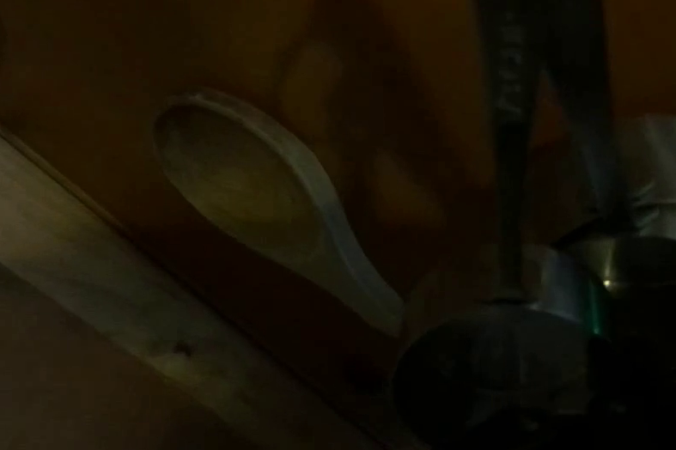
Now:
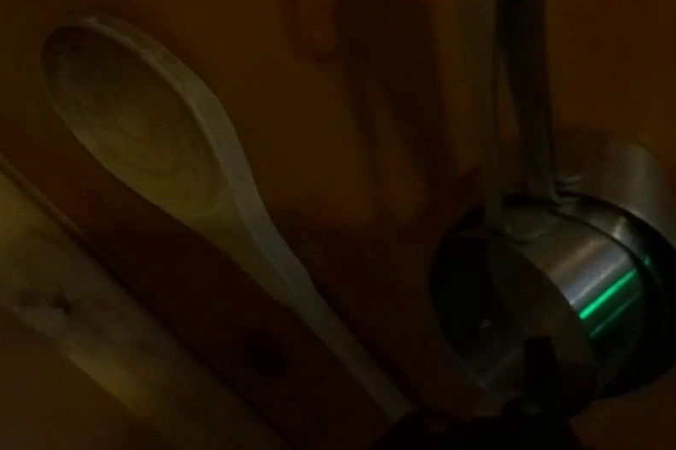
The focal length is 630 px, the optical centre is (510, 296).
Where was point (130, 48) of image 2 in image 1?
[234, 118]
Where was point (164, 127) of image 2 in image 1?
[266, 184]
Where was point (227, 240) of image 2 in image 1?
[328, 279]
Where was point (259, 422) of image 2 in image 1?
[361, 437]
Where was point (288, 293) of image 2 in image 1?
[385, 321]
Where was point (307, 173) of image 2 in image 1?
[397, 212]
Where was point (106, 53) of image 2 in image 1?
[212, 125]
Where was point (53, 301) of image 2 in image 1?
[176, 346]
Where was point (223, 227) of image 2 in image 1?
[324, 267]
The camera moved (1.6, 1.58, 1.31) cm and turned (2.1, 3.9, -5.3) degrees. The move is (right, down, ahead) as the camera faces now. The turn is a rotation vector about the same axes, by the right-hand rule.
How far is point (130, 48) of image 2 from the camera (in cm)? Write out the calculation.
Match in image 1: (234, 118)
Lens distortion: small
Corrected for the turn = (234, 118) rotated by (-2.1, -3.9, 5.3) degrees = (202, 110)
Parallax in x = 202 - 130 = 72 px
Pixels from centre = 202 - 510 = -308 px
Depth = (focal length · move right - pixels from centre · move ahead) / parallax = (630 · 1.6 - (-308) · 1.31) / 72 = (1008 - (-403.48)) / 72 = 1411.48 / 72 = 19.6 cm
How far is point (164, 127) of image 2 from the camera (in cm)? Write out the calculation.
Match in image 1: (266, 184)
Lens distortion: small
Corrected for the turn = (266, 184) rotated by (-2.1, -3.9, 5.3) degrees = (228, 180)
Parallax in x = 228 - 164 = 64 px
Pixels from centre = 228 - 510 = -282 px
Depth = (focal length · move right - pixels from centre · move ahead) / parallax = (630 · 1.6 - (-282) · 1.31) / 64 = (1008 - (-369.42)) / 64 = 1377.42 / 64 = 21.5 cm
